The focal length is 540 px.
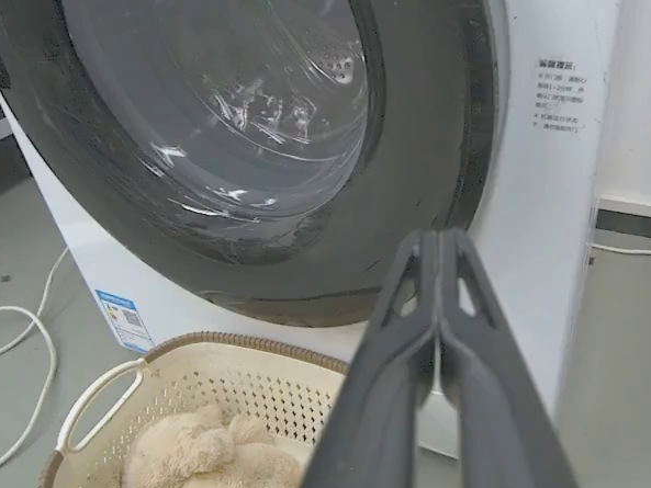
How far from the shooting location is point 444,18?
282mm

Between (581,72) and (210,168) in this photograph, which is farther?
(210,168)

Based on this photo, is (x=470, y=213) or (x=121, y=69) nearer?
(x=470, y=213)

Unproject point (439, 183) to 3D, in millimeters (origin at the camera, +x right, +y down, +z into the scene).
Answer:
(72, -39, 339)

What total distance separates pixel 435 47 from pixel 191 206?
31.8 cm

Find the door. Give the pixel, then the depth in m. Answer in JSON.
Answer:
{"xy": [210, 77], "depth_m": 0.501}

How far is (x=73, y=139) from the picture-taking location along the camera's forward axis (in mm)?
551

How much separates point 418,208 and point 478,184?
54mm

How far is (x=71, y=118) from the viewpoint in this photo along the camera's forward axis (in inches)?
21.39

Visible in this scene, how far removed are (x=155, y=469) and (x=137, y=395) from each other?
0.093 meters

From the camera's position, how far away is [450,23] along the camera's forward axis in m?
0.280

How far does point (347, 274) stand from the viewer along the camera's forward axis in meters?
0.439

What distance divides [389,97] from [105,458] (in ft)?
1.583

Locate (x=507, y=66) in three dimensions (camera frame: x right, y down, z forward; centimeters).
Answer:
(10.8, -10.7, 30.6)

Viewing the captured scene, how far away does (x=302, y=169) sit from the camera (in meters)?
0.499

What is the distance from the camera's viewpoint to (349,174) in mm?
410

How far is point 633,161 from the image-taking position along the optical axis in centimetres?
82.6

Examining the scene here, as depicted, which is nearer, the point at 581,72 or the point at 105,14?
the point at 581,72
